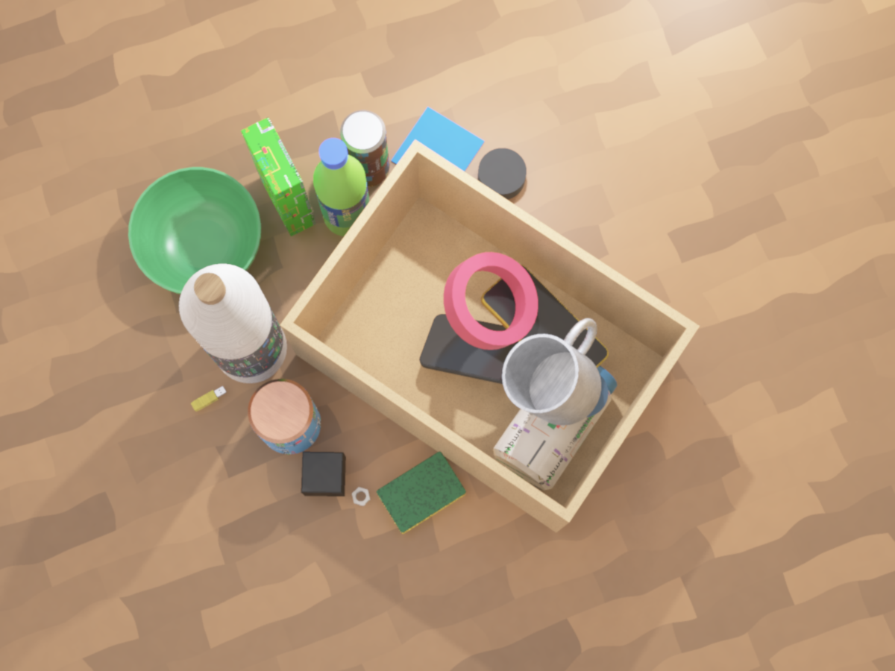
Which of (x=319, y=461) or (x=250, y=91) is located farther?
(x=250, y=91)

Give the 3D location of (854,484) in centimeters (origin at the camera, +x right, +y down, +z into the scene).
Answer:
(48.6, 17.8, 165.4)

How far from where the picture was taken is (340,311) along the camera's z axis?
169.1 centimetres

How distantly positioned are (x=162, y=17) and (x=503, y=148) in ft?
1.553

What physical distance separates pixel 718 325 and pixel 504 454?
0.323 metres

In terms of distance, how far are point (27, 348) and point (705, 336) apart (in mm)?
827

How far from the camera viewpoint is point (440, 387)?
1.673m

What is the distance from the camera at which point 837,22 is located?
1.775 metres

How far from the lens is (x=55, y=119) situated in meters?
1.743

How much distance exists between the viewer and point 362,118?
1.604 metres

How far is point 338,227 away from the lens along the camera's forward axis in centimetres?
167.4

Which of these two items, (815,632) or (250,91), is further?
(250,91)

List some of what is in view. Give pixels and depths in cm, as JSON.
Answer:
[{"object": "plug", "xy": [207, 399], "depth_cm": 166.0}, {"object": "box", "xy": [279, 176], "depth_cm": 155.0}]

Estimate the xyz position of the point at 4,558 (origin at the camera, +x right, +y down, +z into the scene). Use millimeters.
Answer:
(-523, 263, 1632)

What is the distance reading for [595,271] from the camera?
1540 mm

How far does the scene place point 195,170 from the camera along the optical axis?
1.665 m

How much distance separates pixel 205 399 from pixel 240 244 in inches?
7.77
